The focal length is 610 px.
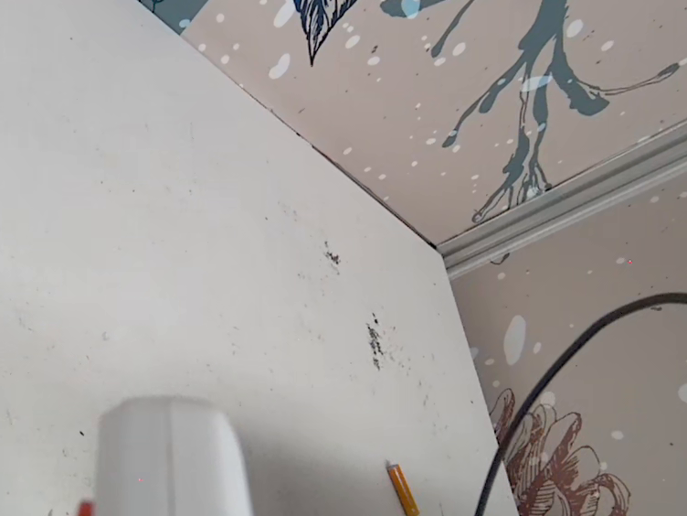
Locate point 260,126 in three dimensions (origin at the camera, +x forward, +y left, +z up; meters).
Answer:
(0.636, 0.087, 0.121)

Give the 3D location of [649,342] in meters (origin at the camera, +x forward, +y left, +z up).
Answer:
(0.876, -0.339, -0.102)

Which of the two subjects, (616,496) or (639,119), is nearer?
(616,496)

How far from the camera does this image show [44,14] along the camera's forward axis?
1.332 feet

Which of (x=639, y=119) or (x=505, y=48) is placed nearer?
(x=505, y=48)

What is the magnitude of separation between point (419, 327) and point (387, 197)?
0.654ft

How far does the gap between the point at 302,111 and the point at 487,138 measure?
0.820 feet

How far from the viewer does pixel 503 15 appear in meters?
0.733

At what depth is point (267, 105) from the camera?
71.9 centimetres

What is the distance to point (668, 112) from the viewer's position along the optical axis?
2.988ft

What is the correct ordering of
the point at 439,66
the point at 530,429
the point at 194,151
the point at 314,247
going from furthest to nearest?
the point at 530,429, the point at 439,66, the point at 314,247, the point at 194,151

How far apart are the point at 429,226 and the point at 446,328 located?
0.172m

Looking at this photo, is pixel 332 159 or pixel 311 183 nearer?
pixel 311 183

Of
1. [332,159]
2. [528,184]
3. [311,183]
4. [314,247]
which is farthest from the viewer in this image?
[528,184]

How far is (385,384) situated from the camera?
0.640 meters

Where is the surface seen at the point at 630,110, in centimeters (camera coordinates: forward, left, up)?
(89.6, -31.3, 15.4)

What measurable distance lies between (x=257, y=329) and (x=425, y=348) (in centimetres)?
34.0

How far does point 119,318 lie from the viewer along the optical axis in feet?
1.136

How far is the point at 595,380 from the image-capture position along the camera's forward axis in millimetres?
887

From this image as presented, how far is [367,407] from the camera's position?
1.919 ft

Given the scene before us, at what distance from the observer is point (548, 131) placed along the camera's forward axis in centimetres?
89.0

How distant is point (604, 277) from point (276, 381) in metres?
0.589

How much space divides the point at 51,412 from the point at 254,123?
405 millimetres
